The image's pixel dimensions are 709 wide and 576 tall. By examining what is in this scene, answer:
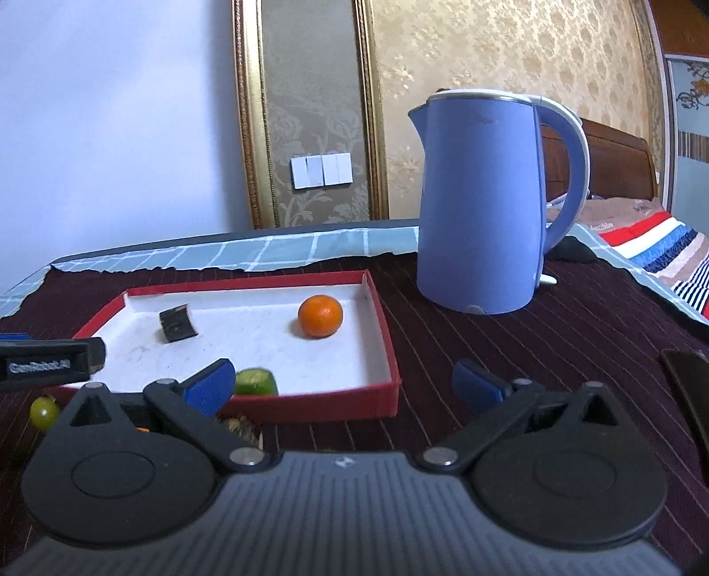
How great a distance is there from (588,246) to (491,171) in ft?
1.066

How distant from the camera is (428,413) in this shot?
0.213 meters

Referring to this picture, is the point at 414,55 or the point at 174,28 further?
the point at 414,55

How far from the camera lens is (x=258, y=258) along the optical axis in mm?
536

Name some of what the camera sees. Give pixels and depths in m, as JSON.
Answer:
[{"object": "red-rimmed white tray", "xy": [384, 328], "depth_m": 0.267}, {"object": "blue electric kettle", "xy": [483, 204], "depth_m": 0.293}]

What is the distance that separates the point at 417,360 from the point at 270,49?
2.935 ft

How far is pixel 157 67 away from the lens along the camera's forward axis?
2.403 ft

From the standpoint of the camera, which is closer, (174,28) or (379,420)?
(379,420)

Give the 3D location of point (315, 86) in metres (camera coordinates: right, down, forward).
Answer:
(-0.078, -0.549, 0.818)

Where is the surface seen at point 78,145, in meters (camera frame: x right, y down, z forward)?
(-0.852, -0.437, 0.743)

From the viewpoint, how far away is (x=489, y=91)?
0.253 m

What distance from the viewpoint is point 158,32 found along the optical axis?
0.683 m

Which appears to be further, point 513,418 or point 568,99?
point 568,99

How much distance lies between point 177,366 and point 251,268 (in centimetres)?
24.6

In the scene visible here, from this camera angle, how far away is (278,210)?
91.4 cm

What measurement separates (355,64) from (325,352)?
0.874m

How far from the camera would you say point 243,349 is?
11.72 inches

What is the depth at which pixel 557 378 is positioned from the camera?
8.59 inches
